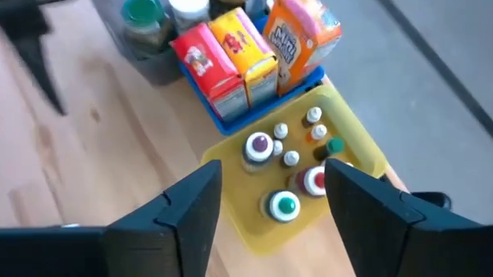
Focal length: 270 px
### What forward distance along the tool axis separates the fingertips from the yellow bin at (362, 149)? Answer in a sentence.
Projected onto the approach axis, the distance from the fingertips to the yellow bin at (362, 149) comes to 206 millimeters.

### The yellow bin at (362, 149) left of the gripper? Answer yes or no.
No

